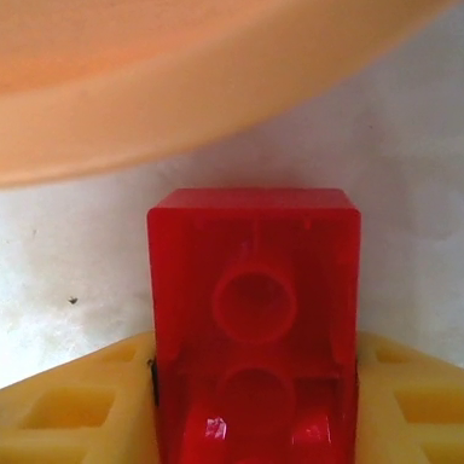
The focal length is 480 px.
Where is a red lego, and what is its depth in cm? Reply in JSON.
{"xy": [255, 267], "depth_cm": 7.0}
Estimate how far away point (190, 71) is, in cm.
9.1
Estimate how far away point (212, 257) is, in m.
0.074
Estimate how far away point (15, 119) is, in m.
0.096
